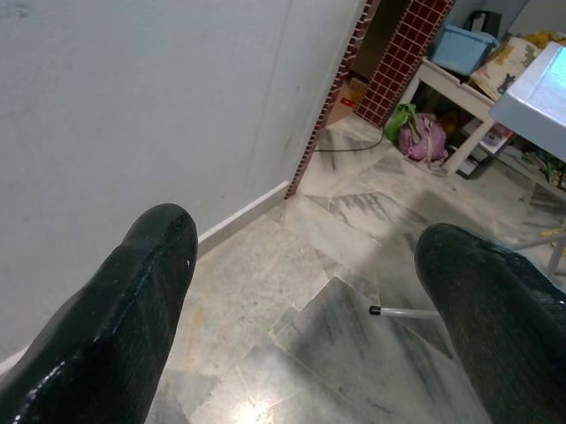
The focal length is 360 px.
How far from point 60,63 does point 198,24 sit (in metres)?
0.207

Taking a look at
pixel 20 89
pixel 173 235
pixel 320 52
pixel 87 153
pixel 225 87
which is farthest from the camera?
pixel 320 52

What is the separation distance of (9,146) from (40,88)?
0.078 m

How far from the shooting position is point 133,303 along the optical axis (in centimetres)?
6.2

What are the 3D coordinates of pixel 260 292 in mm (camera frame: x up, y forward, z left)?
(-225, 1020, 80)

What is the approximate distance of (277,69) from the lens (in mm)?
784

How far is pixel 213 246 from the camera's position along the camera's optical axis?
1055 millimetres

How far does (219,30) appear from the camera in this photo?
57.0 centimetres

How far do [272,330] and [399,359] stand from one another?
375 mm

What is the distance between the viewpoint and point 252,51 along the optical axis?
2.219 ft

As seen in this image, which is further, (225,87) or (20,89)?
(225,87)

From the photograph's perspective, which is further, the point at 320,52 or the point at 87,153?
the point at 320,52

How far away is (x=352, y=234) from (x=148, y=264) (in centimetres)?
126.4

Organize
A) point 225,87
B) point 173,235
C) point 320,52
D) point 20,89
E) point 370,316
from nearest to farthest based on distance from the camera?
1. point 173,235
2. point 20,89
3. point 225,87
4. point 320,52
5. point 370,316

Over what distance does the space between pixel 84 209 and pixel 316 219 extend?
84.2 centimetres

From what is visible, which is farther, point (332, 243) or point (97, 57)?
point (332, 243)

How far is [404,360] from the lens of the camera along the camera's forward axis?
3.348 ft

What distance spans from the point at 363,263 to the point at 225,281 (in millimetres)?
482

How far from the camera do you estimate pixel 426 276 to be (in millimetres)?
100

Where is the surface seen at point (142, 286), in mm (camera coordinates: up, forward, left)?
(-13, 65, 27)

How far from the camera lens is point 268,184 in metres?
1.151

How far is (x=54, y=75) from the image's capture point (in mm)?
408

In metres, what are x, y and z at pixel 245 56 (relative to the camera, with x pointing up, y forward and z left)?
(0.295, 0.666, 0.081)
